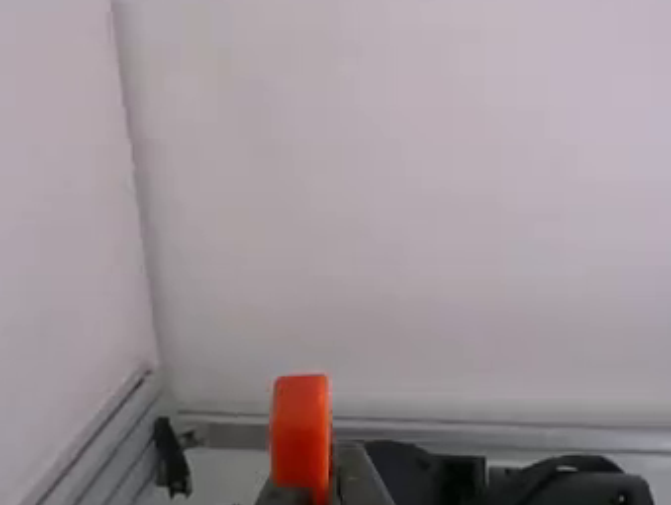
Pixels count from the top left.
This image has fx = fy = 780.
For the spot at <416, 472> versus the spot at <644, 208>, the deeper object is the spot at <644, 208>.
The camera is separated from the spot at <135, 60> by 93.2 cm.
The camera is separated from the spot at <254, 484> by 106.0 cm.
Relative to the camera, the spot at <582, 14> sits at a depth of 82.4 cm.
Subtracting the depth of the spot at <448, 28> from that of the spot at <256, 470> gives 20.0 cm.
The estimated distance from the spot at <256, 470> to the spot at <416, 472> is 78.3 cm.
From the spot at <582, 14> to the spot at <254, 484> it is 72.1 cm.
